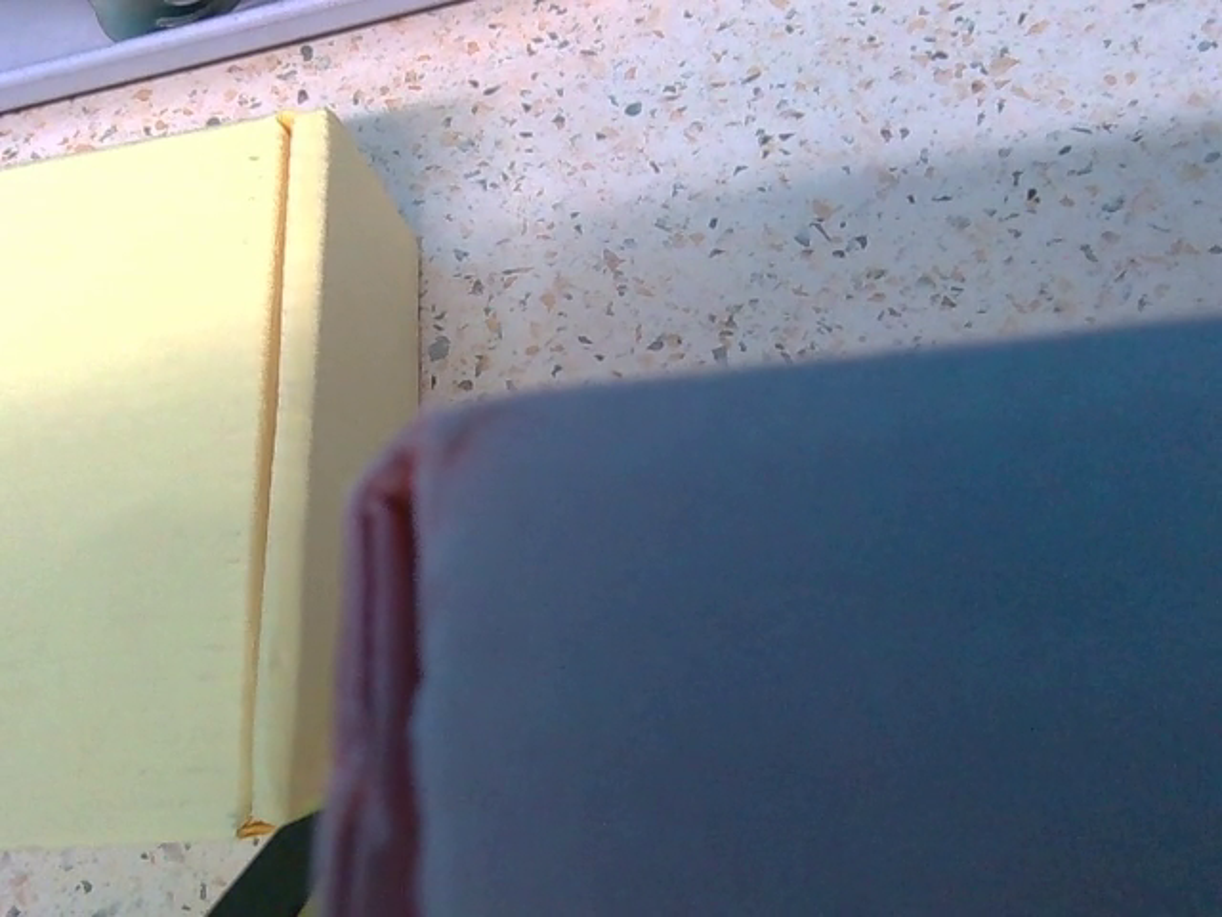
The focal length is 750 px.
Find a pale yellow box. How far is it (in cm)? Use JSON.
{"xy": [210, 367], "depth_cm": 10.3}
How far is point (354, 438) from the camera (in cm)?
11.0
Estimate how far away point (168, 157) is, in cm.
11.4
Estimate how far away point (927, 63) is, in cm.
14.2
